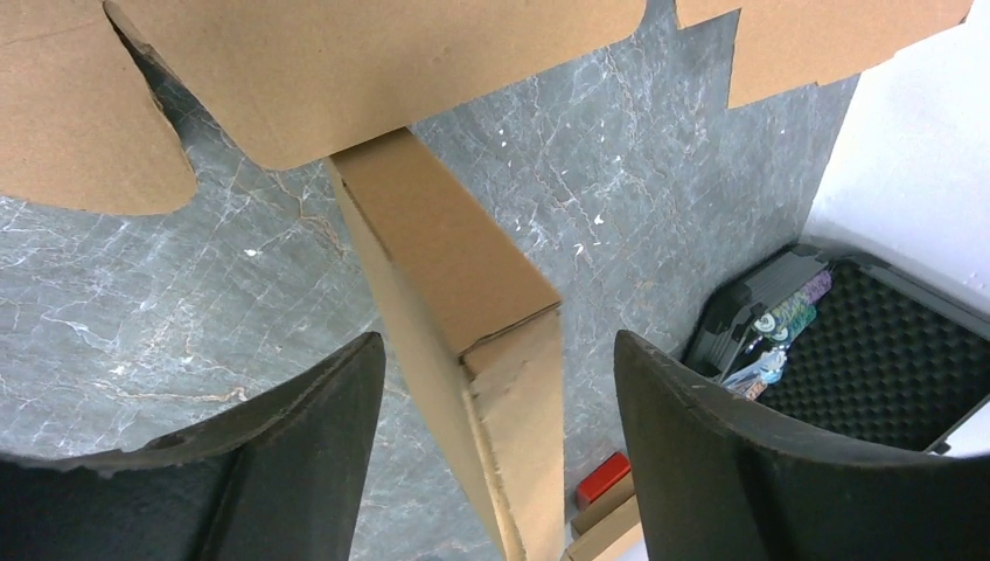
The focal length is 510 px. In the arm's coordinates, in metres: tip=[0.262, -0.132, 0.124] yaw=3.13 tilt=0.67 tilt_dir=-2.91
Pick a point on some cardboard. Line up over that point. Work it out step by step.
Cardboard: pixel (468, 304)
Spot straight below the gripper: (496, 344)
Offset right in the picture ≈ -0.011 m
Offset up in the picture ≈ 0.026 m
Picture right, in the arm's axes = (cos(yaw), sin(yaw)) = (cos(3.13), sin(3.13)) = (-1.000, 0.012)
Picture up, in the arm's axes = (-sin(yaw), cos(yaw)) = (-0.012, -1.000)
Move = offset right · picture right + offset up · picture up = -0.011 · (-1.000, 0.012) + 0.026 · (-0.012, -1.000) = (0.011, -0.026) m
New position = tip + move = (0.262, -0.132) + (0.011, -0.026) = (0.273, -0.158) m
Distance to move = √(0.011² + (-0.026)²) = 0.028 m
Lined up already (within 0.02 m)? 0.028 ≥ 0.02, so no
